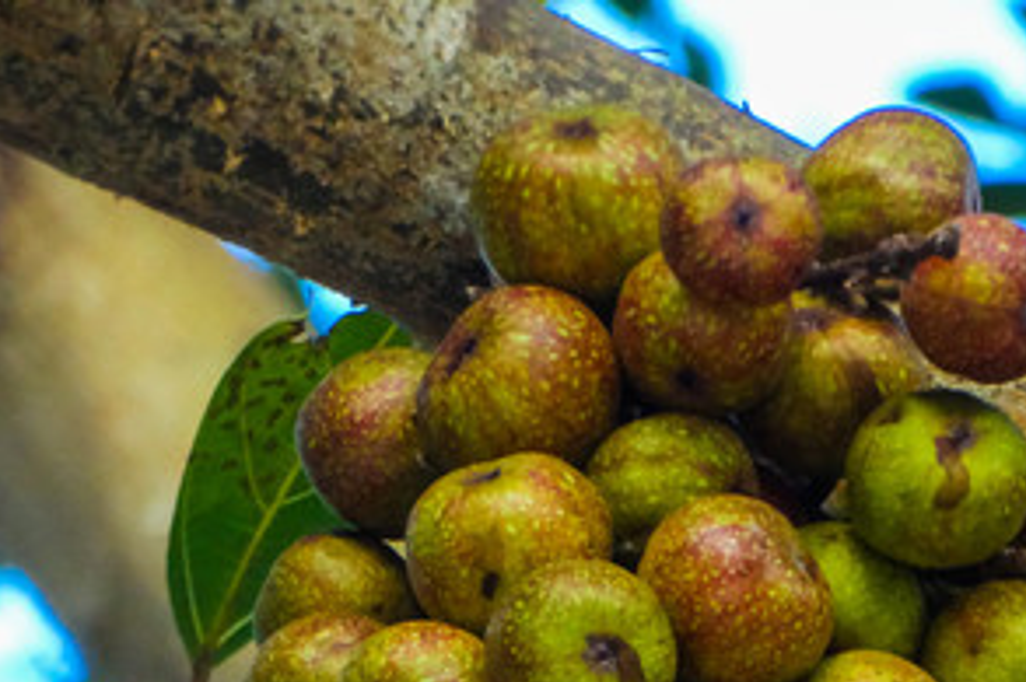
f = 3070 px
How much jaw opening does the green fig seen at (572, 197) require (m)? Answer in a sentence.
The width of the green fig seen at (572, 197) is 0.032 meters.
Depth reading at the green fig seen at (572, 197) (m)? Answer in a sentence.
The z-distance from the camera to the green fig seen at (572, 197) is 0.453 meters.
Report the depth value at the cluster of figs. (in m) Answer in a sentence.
The cluster of figs lies at roughly 0.428 meters from the camera.
